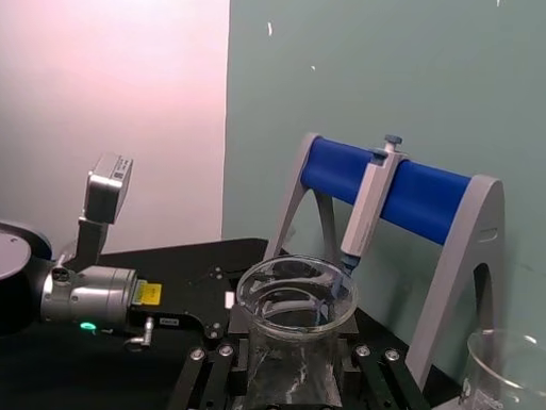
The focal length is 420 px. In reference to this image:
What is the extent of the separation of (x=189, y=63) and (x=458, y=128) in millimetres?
738

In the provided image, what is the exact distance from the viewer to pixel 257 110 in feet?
3.152

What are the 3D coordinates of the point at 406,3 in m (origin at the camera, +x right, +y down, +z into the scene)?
(0.178, -0.269, 0.544)

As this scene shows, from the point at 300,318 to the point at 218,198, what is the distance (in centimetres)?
103.3

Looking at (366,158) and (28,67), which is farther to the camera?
(28,67)

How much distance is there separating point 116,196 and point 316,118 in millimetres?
507

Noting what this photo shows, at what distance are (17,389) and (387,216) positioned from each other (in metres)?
0.442

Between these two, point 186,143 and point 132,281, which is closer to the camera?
point 132,281

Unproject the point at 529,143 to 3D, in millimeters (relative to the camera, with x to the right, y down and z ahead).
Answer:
(260, -63, 420)

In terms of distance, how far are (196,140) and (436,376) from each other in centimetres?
80.1

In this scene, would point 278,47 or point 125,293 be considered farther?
point 278,47

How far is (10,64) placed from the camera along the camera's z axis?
0.886 meters

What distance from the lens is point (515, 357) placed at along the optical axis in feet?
1.352

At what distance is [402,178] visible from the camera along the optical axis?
1.471ft

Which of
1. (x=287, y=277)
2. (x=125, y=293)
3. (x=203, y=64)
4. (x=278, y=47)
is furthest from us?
(x=203, y=64)

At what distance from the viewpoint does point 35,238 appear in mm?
414

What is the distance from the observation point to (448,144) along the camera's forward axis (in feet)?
1.665

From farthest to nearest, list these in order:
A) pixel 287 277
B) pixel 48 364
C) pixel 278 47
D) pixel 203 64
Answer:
pixel 203 64, pixel 278 47, pixel 48 364, pixel 287 277

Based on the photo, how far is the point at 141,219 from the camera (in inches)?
43.88

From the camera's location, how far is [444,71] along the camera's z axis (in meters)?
0.502

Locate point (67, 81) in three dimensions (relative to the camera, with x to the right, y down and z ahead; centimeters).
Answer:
(-47.0, -28.3, 94.0)

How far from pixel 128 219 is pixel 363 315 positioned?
2.281 ft

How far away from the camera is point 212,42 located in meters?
1.038
